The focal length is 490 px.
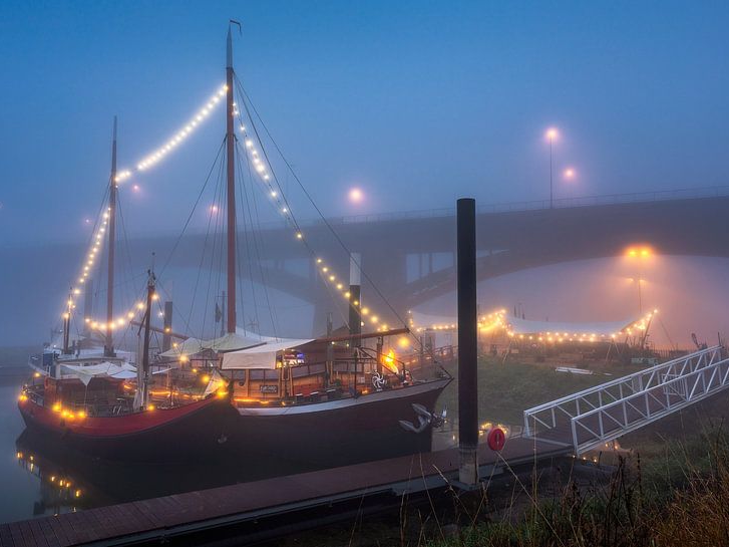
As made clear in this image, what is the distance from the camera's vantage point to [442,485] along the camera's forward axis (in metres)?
12.2

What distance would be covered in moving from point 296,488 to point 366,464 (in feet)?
9.32

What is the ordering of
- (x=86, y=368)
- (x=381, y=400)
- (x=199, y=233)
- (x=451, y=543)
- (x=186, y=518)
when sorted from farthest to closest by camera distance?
(x=199, y=233)
(x=86, y=368)
(x=381, y=400)
(x=186, y=518)
(x=451, y=543)

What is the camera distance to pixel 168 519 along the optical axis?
31.4 feet

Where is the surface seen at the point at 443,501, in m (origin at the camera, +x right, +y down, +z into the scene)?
(1.91, 5.50, 11.86)

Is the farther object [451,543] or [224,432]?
[224,432]

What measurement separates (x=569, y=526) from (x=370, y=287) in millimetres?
56065

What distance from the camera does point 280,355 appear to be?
747 inches

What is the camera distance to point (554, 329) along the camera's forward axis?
1309 inches

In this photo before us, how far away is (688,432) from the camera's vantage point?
18.1 m

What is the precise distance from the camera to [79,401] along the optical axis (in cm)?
2357

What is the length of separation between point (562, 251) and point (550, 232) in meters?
3.23

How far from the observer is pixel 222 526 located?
9.73 meters

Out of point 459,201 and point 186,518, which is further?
point 459,201

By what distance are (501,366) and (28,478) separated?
25.2 metres

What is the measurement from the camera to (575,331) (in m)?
32.3

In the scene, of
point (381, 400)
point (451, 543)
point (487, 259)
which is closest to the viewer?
point (451, 543)

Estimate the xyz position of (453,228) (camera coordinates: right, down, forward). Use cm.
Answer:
(976, -493, 5377)

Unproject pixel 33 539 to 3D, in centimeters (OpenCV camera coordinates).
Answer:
(-590, 474, 866)

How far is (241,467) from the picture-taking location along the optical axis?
18029 millimetres

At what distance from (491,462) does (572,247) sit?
40589 millimetres

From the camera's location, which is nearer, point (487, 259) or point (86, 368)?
point (86, 368)

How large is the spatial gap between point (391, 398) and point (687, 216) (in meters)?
36.8
